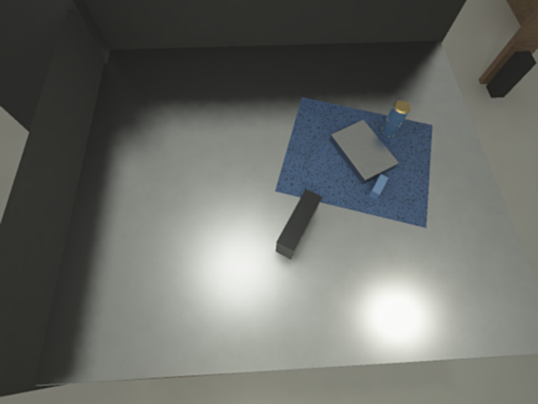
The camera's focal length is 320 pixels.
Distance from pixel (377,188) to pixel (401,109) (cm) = 26.2cm
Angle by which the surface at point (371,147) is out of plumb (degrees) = 90°
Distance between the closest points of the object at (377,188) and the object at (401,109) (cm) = 17.8cm
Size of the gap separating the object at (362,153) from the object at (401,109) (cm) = 4.3cm
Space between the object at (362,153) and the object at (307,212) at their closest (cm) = 17.8cm
